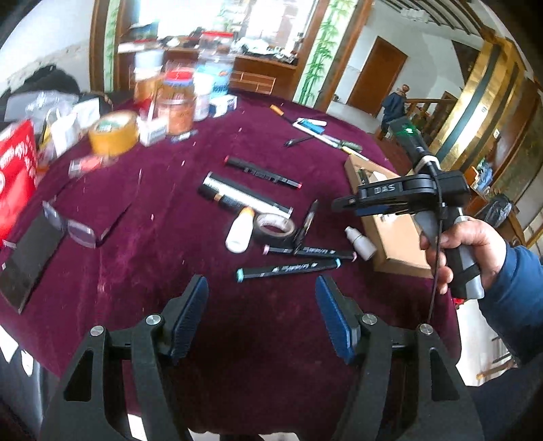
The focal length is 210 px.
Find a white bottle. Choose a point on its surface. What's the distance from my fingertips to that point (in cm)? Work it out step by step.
Where the fingertips would meet: at (260, 277), depth ≈ 13.1 cm
White bottle: at (238, 237), depth ≈ 25.3 cm
Forward = object depth − fingertip depth = 25.3 − 13.1 = 12.2 cm
Right of the fingertips ≈ -2.7 cm
Down from the fingertips ≈ -1.6 cm
Distance = √(forward² + right² + down²) = √(12.2² + (-2.7)² + (-1.6)²) = 12.6 cm
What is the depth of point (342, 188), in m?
0.427
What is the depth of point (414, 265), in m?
0.290
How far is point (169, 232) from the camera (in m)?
0.256
